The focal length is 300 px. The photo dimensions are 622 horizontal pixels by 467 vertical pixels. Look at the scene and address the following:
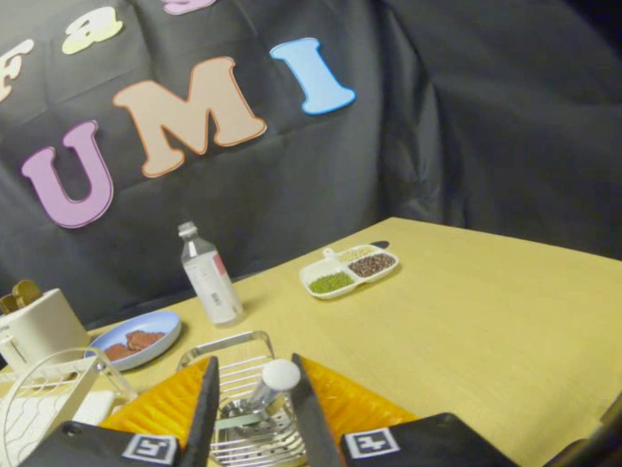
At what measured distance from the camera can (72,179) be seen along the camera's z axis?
24.74 inches

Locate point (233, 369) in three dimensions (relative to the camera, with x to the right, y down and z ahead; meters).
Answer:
(-0.085, 0.183, 0.304)

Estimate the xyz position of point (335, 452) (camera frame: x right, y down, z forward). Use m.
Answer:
(0.011, 0.072, 0.063)

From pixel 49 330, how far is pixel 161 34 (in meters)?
0.953

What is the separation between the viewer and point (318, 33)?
710 mm

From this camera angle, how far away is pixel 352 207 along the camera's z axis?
77.8 centimetres

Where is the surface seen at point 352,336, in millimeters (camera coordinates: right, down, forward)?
(52, 134, 321)

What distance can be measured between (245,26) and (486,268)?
3.076ft

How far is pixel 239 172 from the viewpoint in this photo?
0.742m

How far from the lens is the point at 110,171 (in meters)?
0.659

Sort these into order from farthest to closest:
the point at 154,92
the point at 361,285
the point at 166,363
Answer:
the point at 154,92, the point at 361,285, the point at 166,363

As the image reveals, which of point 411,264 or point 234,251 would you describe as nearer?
point 411,264

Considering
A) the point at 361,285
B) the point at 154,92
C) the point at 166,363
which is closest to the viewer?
the point at 166,363

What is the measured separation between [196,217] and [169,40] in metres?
0.642

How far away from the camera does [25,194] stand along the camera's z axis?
577 mm

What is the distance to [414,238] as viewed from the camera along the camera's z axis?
0.592m

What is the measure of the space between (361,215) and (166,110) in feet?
2.037

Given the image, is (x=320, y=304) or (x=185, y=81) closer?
(x=320, y=304)

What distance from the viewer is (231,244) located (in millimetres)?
775

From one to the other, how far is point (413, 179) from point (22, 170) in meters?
1.180

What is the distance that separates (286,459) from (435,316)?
23.5 centimetres

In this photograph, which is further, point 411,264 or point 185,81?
point 185,81

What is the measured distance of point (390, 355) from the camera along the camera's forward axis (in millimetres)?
267
